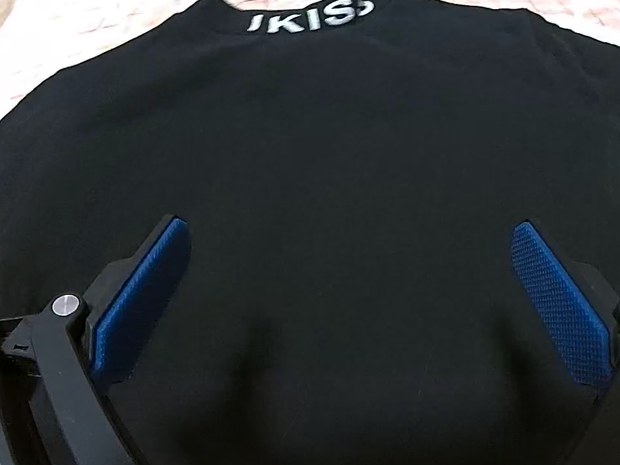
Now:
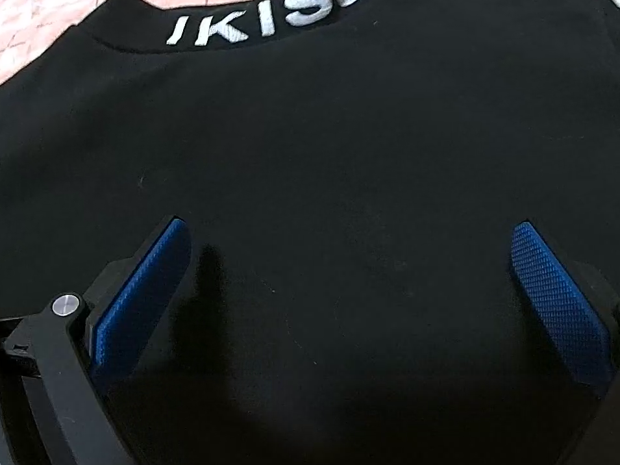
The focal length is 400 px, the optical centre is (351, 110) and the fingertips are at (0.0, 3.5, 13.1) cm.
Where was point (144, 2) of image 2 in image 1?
[226, 4]
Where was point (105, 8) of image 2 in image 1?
[200, 5]
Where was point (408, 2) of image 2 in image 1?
[402, 14]
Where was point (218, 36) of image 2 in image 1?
[282, 28]
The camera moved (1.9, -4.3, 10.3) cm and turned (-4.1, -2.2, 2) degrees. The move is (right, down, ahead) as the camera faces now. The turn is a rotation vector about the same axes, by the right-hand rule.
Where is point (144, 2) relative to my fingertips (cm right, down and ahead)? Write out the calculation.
Match in image 1: (226, 4)
Lens distortion: too large to triangulate
Depth by eye ≈ 17.3 cm
Right of the camera ≈ -10.2 cm
Down from the camera ≈ -5.4 cm
Offset = (right, down, depth) − fingertips = (-10.2, -5.4, 17.3) − (0.0, 3.5, 13.1) = (-10.2, -8.9, 4.2) cm
Is that point where the fingertips would close? no
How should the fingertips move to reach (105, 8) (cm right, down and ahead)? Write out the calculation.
Match in image 1: (200, 5)
Lens distortion: too large to triangulate
Depth by eye ≈ 16.4 cm
Right of the camera ≈ -12.0 cm
Down from the camera ≈ -5.0 cm
Offset = (right, down, depth) − fingertips = (-12.0, -5.0, 16.4) − (0.0, 3.5, 13.1) = (-12.0, -8.5, 3.3) cm
Is that point where the fingertips would close? no
